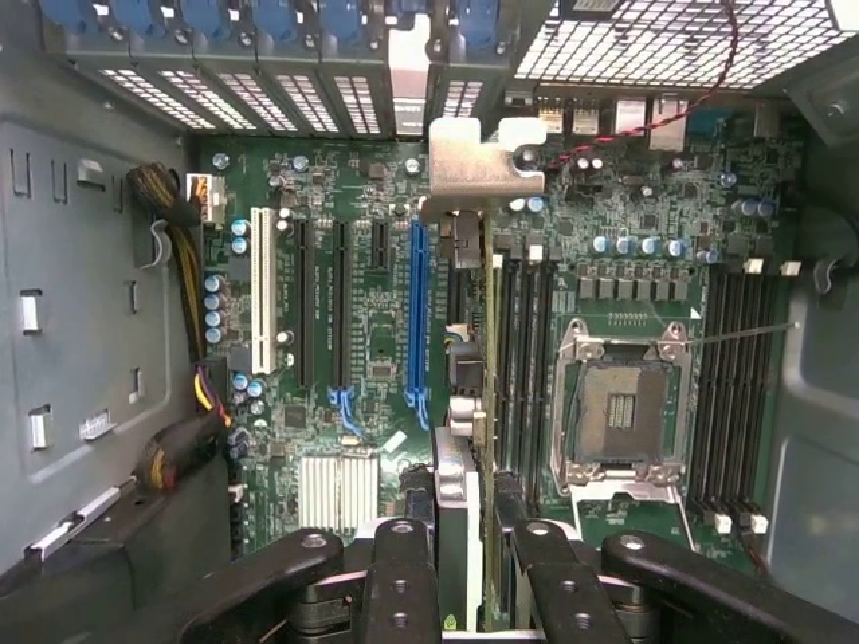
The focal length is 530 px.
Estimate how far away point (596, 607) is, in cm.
7.8
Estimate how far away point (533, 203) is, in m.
0.275
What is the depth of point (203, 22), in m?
0.156
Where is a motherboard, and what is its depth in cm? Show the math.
Pixel: (344, 314)
Edges: (207, 334), (709, 346)
Size in pixels = sqrt((709 - 207)^2 + (346 - 334)^2) = 502 px
Actual size ≈ 27.4 cm
Distance from the camera = focal length * actual size / size in pixels = 530 * 27.4 / 502 = 28.9 cm
